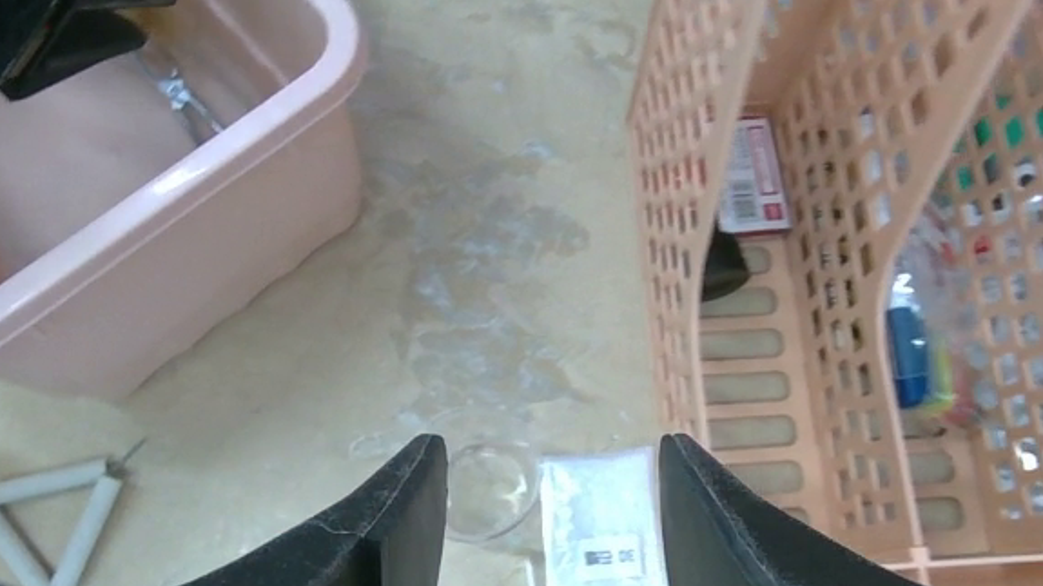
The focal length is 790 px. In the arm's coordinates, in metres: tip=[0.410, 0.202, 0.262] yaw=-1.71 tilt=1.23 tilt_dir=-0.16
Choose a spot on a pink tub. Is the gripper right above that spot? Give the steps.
Pink tub: pixel (19, 242)
Where the gripper would land: (535, 566)
Gap right in the picture ≈ -0.274 m
Gap up in the picture ≈ 0.164 m
Picture right, in the arm's axes = (cos(yaw), sin(yaw)) = (cos(-1.71), sin(-1.71)) = (-0.139, -0.990)
Picture up, in the arm's axes = (-sin(yaw), cos(yaw)) = (0.990, -0.139)
Move = gap right × picture right + gap up × picture up = -0.274 × (-0.139, -0.990) + 0.164 × (0.990, -0.139) = (0.200, 0.248) m
Target = tip + move = (0.410, 0.202) + (0.200, 0.248) = (0.610, 0.450) m
Length of the move = √(0.200² + 0.248²) = 0.319 m
Lined up (within 0.02 m)? 0.319 ≥ 0.02, so no
